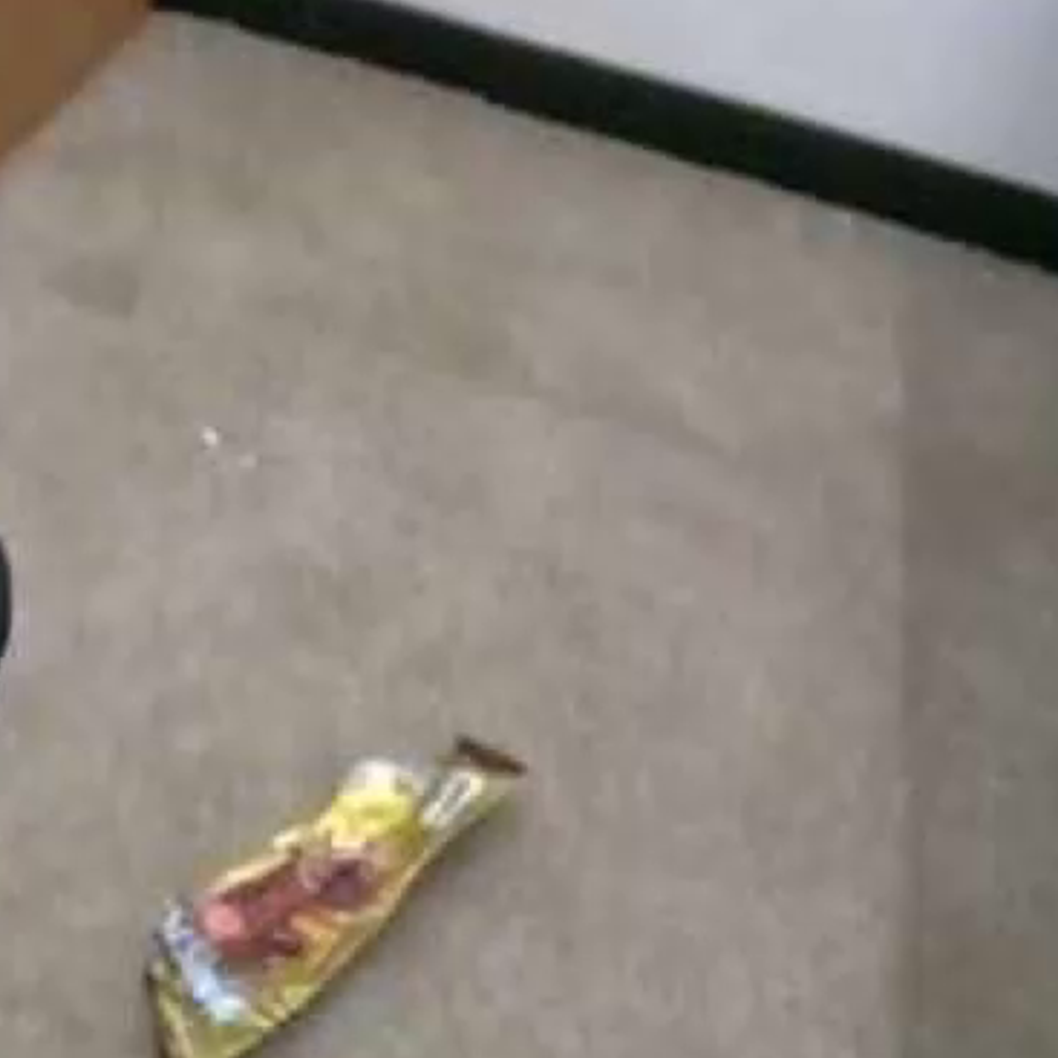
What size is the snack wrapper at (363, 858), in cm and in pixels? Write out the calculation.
True size: about 19.2 cm
Endpoints: (155, 1022), (500, 752)
Size in the image = sqrt((500 - 155)^2 + (1022 - 752)^2) = 438 px
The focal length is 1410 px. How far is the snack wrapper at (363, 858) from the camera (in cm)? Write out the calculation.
Distance = focal length * true size / size in the image = 1410 * 19.2 / 438 = 61.8 cm
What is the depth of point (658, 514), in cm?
87.7
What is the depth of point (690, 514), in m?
0.881
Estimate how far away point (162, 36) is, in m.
1.236
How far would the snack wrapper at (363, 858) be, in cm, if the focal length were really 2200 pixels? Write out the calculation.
Distance = focal length * true size / size in the image = 2200 * 19.2 / 438 = 96.4 cm
